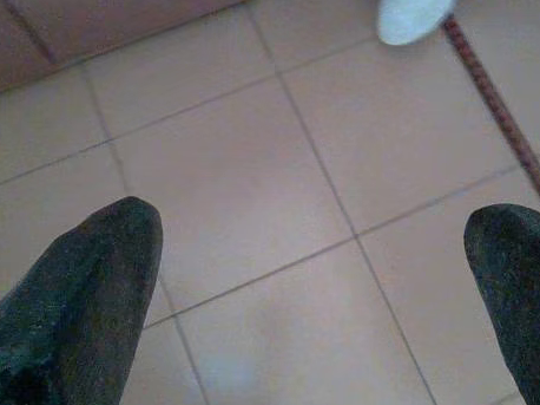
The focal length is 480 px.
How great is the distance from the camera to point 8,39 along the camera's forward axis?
0.705 meters

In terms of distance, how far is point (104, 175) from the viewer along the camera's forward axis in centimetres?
76.9

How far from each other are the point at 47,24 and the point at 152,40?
17.8 cm

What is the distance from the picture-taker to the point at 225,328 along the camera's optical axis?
712 millimetres

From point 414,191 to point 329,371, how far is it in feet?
1.013

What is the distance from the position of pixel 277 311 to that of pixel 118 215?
65.3 centimetres

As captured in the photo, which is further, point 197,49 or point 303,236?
point 197,49

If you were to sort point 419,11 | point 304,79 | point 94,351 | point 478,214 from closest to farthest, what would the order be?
1. point 94,351
2. point 478,214
3. point 419,11
4. point 304,79

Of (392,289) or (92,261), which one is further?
(392,289)

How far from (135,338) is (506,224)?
0.072 metres

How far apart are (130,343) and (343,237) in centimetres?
67.4

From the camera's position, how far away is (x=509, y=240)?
0.084 m

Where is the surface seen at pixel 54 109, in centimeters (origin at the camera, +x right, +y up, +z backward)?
(-36.3, 15.7, -79.7)

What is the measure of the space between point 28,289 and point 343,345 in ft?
2.251

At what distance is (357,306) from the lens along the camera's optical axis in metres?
0.719

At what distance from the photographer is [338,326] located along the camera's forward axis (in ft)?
2.339

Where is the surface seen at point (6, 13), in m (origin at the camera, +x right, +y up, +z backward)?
(-0.362, 0.259, -0.646)

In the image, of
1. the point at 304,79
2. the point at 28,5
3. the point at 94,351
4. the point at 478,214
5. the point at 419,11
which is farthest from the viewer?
the point at 304,79

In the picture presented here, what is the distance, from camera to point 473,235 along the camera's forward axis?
10.0cm

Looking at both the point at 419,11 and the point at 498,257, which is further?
the point at 419,11

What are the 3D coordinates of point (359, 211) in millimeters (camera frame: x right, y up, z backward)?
(141, -15, -755)

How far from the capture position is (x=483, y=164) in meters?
0.780

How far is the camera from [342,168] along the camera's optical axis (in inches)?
30.46
